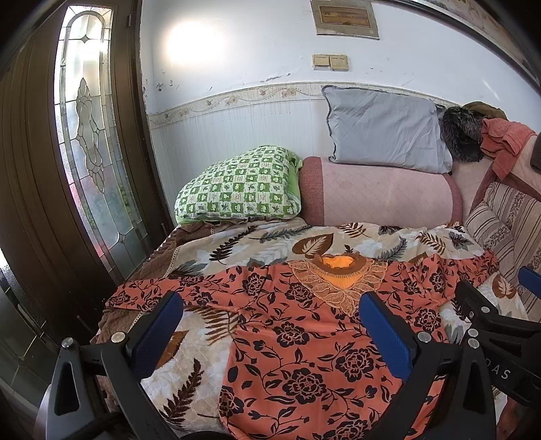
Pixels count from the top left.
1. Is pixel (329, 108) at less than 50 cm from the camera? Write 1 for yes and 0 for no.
0
